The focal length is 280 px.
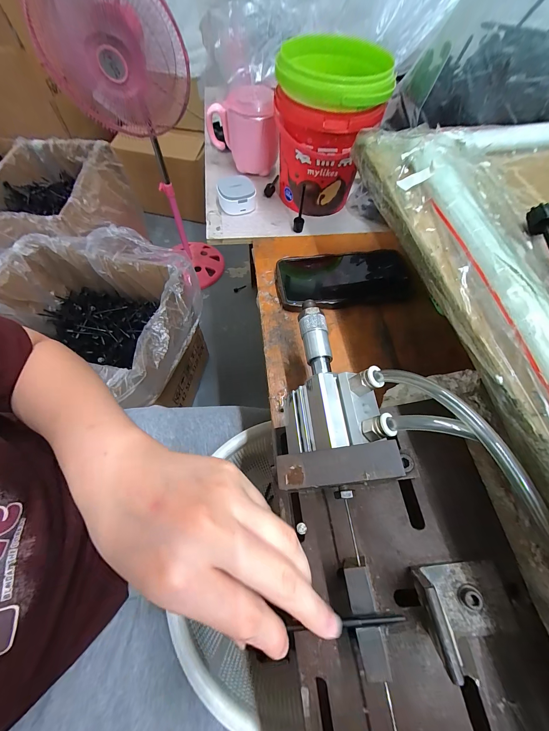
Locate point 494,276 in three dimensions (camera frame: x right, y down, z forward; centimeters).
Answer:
(13.1, -5.3, 16.4)

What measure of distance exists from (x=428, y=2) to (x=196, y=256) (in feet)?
3.747

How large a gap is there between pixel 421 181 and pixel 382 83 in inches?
6.64

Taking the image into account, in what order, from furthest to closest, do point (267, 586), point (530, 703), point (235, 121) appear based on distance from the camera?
1. point (235, 121)
2. point (530, 703)
3. point (267, 586)

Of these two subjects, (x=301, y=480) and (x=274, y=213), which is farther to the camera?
(x=274, y=213)

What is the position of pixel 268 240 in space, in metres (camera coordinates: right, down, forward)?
(-0.009, -0.177, 0.389)

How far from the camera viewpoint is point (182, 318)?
67.4 centimetres

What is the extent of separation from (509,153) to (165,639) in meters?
0.618

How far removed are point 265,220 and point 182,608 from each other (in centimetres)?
42.8

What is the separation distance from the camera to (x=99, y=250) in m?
0.695

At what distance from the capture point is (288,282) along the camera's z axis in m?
0.526

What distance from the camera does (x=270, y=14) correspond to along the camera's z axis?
440 millimetres

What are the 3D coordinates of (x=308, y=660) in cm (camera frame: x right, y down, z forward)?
(2.2, 19.0, 17.7)

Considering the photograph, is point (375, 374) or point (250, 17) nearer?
point (375, 374)

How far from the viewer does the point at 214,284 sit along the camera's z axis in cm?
125.5

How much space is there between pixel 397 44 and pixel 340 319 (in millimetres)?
384

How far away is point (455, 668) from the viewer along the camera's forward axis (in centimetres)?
12.6

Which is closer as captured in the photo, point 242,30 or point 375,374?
point 375,374

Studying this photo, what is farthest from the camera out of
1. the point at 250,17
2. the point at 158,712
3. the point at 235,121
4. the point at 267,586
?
the point at 250,17

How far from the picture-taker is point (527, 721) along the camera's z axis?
0.145 meters

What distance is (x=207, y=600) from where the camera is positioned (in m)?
0.116

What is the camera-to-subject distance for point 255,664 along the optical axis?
37.6 centimetres

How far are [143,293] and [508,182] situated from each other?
0.817 metres
